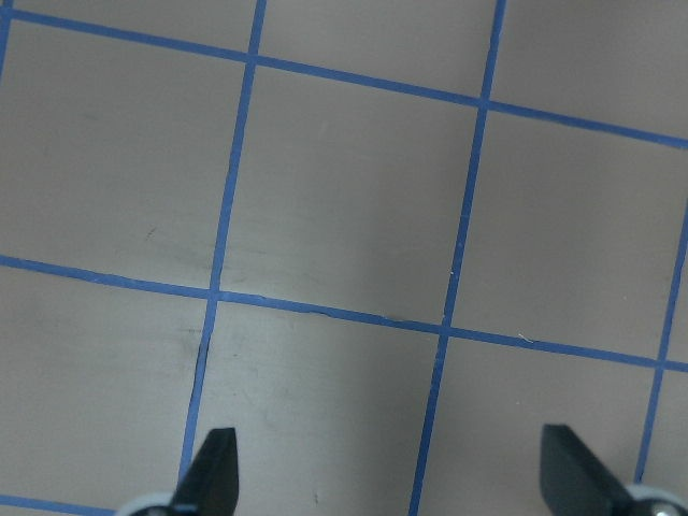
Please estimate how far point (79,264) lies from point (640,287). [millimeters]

581

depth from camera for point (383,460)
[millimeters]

519

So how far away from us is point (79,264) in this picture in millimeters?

491

